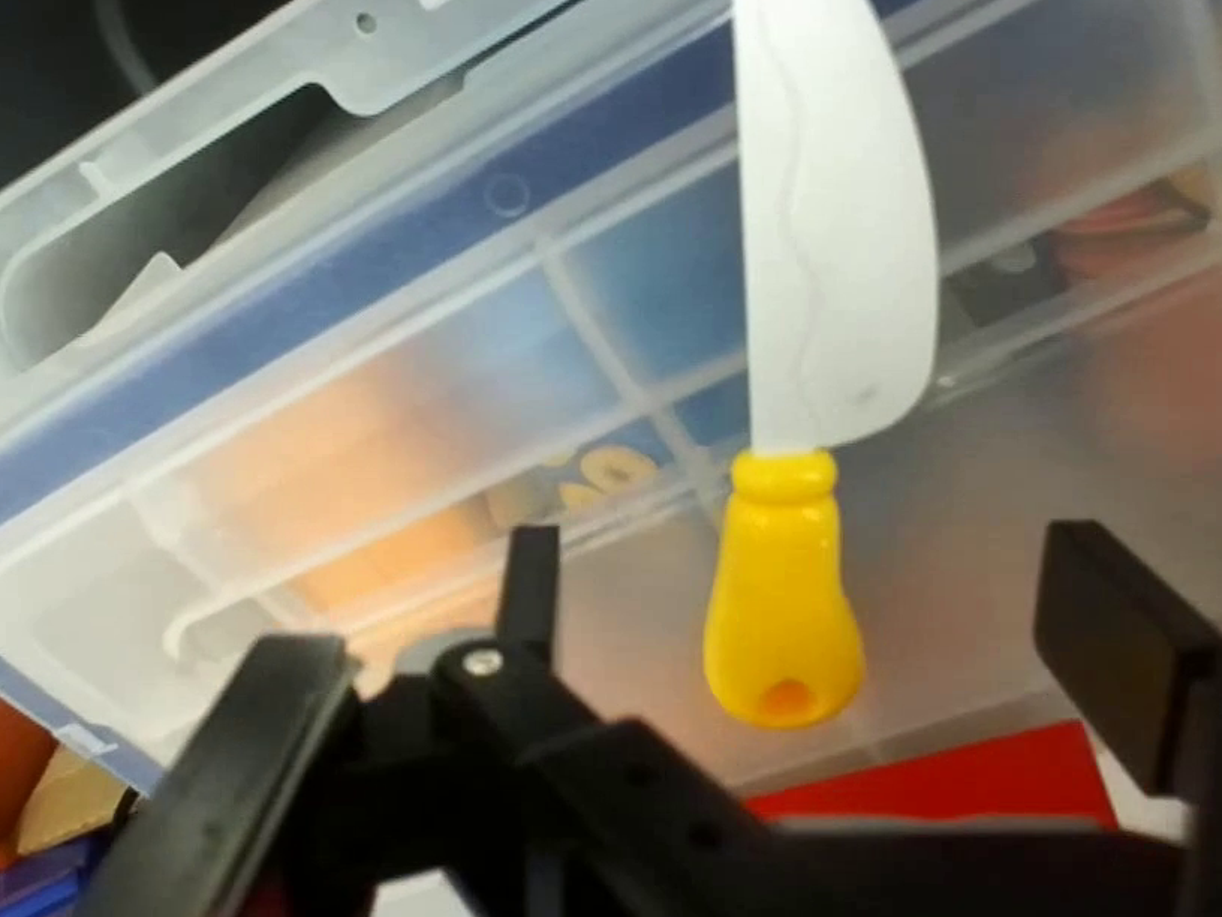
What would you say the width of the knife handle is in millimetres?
20
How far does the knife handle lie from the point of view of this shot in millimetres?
166
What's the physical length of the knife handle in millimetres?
42
